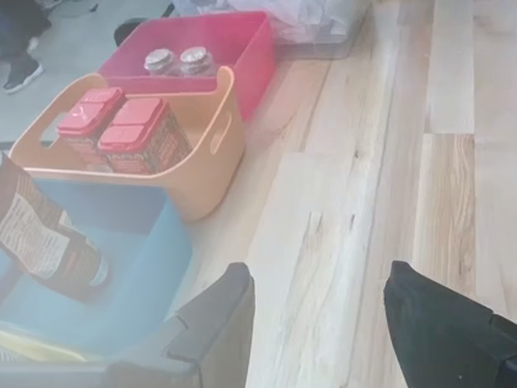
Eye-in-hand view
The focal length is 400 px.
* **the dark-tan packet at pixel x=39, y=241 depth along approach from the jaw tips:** 18 cm
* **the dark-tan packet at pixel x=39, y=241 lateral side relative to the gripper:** Left
